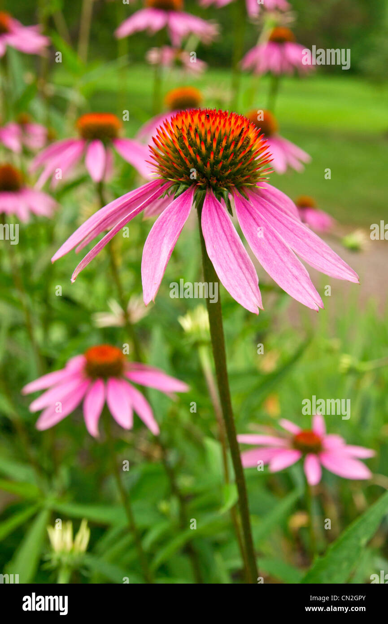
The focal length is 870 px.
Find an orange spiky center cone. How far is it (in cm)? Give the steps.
Position in the image: (211, 151)
Endpoints: (151, 146), (269, 157)
Apparent size = sqrt((269 - 151)**2 + (157 - 146)**2) = 119 px
Real size ~ 3.6 cm
Distance from the camera = focal length * real size / apparent size = 870 * 3.6 / 119 = 26.3 cm
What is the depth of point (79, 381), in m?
0.385
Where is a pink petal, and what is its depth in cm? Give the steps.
Position in the image: (229, 255)
Endpoints: (206, 194), (255, 313)
Apparent size = sqrt((255 - 206)**2 + (313 - 194)**2) = 129 px
Real size ~ 3.5 cm
Distance from the camera = focal length * real size / apparent size = 870 * 3.5 / 129 = 23.6 cm
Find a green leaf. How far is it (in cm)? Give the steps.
Position in the image: (30, 550)
Endpoints: (19, 582), (45, 509)
Apparent size = sqrt((45 - 19)**2 + (582 - 509)**2) = 77 px
Real size ~ 3.3 cm
Distance from the camera = focal length * real size / apparent size = 870 * 3.3 / 77 = 37.3 cm
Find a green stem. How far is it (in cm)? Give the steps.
Position in the image: (225, 403)
Endpoints: (200, 203), (253, 581)
Apparent size = sqrt((253 - 200)**2 + (581 - 203)**2) = 382 px
Real size ~ 11.1 cm
Distance from the camera = focal length * real size / apparent size = 870 * 11.1 / 382 = 25.3 cm
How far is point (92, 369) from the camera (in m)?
0.384
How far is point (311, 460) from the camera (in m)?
0.373
